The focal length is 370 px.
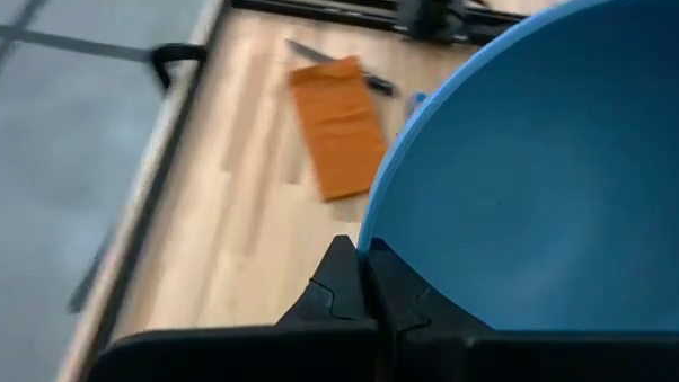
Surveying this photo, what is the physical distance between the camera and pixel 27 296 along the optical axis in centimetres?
120.1

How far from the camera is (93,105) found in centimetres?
151.6

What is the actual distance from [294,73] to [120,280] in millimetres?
393

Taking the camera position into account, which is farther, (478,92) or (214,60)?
(214,60)

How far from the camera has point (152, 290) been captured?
0.456m

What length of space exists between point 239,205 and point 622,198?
452 mm

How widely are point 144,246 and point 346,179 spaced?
289mm

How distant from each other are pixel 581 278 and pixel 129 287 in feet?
1.592

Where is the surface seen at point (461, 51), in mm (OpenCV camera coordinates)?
(224, -256, 672)

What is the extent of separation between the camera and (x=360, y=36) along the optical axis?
66.5cm

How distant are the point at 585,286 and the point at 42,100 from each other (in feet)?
6.431

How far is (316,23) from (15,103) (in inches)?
60.83

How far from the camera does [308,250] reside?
495mm

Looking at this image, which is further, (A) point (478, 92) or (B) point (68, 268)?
(B) point (68, 268)

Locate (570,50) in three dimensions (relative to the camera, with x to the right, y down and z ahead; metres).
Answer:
(0.065, -0.040, 0.103)

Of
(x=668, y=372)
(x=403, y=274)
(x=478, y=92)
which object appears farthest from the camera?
(x=478, y=92)

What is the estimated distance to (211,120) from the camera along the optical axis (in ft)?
1.854

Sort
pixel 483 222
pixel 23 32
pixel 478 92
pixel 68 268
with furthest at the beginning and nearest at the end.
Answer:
pixel 23 32 → pixel 68 268 → pixel 483 222 → pixel 478 92

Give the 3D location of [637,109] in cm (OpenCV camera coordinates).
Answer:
(9.5, -2.6, 11.7)

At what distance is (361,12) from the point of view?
669 mm

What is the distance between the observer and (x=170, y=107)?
21.92 inches

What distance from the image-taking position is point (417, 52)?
2.171ft

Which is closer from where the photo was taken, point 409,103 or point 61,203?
point 409,103
